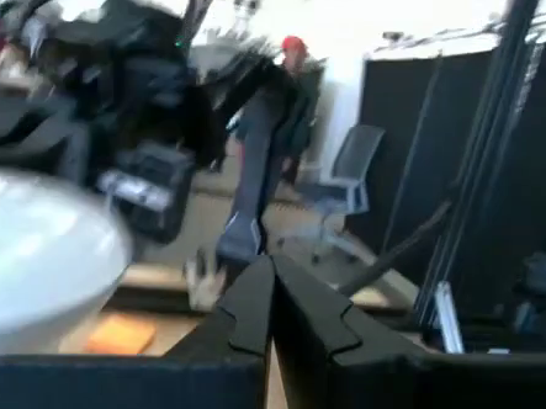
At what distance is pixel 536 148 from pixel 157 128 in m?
2.28

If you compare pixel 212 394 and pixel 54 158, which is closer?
pixel 212 394

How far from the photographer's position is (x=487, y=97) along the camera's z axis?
2.226 ft

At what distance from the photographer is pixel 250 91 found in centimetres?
48.0

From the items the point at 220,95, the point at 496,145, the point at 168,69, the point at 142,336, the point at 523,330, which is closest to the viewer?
the point at 168,69

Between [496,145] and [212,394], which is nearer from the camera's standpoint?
[212,394]

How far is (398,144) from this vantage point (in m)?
3.14

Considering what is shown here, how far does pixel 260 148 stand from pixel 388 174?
2767 millimetres

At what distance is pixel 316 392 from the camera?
0.07m

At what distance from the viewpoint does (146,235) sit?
22.4 centimetres

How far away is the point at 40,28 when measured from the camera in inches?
8.83

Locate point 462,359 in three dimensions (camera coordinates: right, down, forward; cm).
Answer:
(1.7, 1.4, 3.7)

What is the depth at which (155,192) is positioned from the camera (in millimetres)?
217

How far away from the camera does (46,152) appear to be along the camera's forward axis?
0.647ft

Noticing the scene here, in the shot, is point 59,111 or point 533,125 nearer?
point 59,111

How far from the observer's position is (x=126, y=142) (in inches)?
8.92

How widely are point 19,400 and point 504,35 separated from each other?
77.7cm

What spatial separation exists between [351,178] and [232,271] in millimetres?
2860

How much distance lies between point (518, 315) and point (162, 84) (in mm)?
891

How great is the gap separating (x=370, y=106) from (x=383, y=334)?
11.920 ft

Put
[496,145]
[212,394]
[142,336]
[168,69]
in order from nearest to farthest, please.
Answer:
[212,394], [168,69], [142,336], [496,145]

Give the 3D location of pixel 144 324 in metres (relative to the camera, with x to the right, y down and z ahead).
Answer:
(-0.201, 0.188, 0.610)

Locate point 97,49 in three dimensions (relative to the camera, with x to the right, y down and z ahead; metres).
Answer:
(-0.099, -0.087, 0.216)
